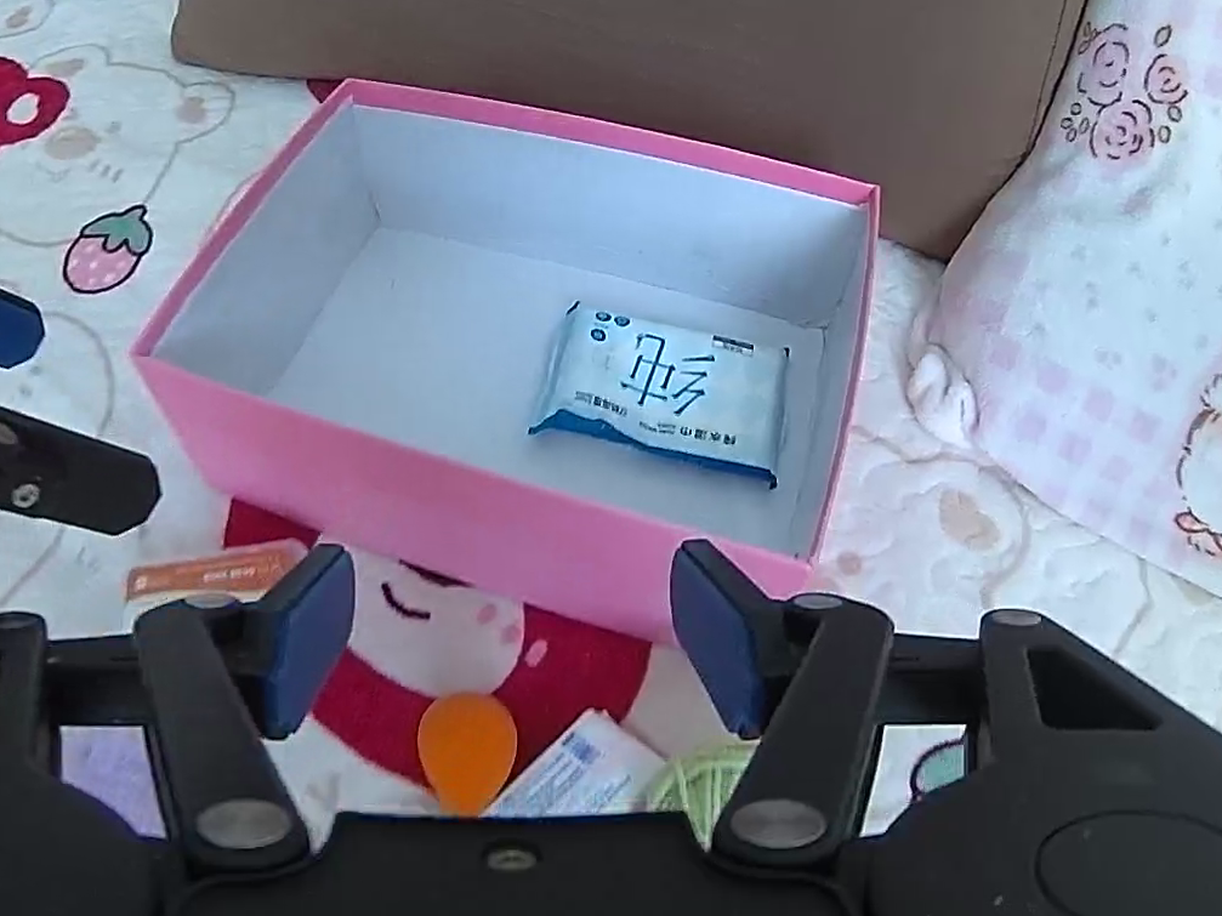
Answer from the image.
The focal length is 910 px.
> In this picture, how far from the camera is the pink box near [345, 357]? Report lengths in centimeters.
approximately 49.0 centimeters
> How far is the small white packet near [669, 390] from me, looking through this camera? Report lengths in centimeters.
approximately 44.4 centimeters
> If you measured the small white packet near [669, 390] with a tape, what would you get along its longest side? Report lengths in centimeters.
approximately 11.9 centimeters
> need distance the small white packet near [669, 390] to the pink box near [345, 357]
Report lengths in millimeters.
approximately 176 millimeters
